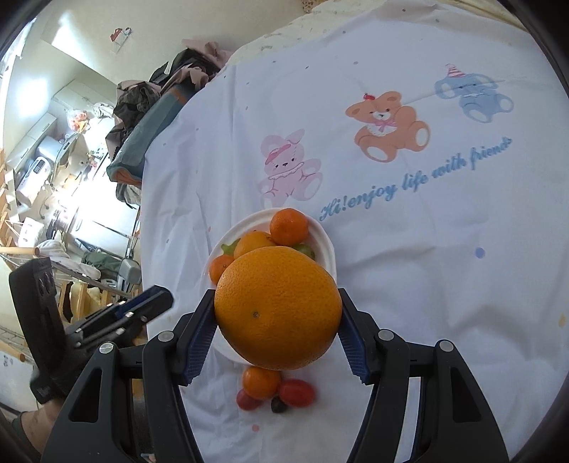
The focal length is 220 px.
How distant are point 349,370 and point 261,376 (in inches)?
3.53

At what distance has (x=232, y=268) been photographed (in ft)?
0.336

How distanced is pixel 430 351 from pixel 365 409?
136 millimetres

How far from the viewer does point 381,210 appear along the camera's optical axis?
212 millimetres

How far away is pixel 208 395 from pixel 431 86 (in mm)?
549

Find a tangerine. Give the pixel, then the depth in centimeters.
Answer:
(260, 382), 19.1 centimeters

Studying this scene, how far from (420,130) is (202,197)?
394 mm

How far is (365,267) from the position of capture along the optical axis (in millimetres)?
204

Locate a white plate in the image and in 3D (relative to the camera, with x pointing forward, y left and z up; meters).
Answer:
[325, 246], at (0.227, -0.053, -0.010)

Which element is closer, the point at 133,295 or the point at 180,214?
the point at 180,214

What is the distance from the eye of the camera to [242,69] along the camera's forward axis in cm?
54.3

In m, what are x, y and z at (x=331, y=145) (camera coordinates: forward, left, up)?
(0.286, -0.078, 0.130)

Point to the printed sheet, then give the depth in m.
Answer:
(427, 249), 0.169 m

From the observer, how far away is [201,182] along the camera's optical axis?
43.8 centimetres

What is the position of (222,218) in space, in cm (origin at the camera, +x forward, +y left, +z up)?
(36.4, 9.1, 3.1)

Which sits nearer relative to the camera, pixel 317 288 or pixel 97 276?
pixel 317 288

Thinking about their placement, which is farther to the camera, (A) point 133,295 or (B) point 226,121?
(A) point 133,295

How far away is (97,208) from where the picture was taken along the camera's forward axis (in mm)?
1868

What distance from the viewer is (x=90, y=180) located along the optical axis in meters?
1.847

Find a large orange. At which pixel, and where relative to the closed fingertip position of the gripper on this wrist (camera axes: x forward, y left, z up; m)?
[278, 308], offset (-0.043, 0.000, 0.008)

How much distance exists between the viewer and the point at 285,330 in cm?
8.4
